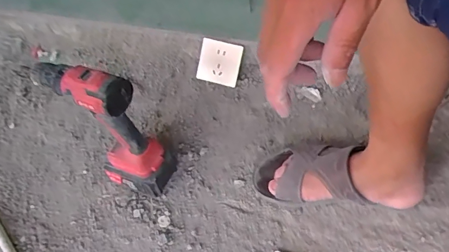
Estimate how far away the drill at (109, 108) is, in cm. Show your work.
Edge pixels: (51, 63), (156, 196)
Actual span ~ 26.6 cm
Span in the image = sqrt((156 - 51)**2 + (196 - 63)**2) = 169 px
Focal length ~ 410 px
Distance from the camera = focal length * actual span / span in the image = 410 * 26.6 / 169 = 64.5 cm
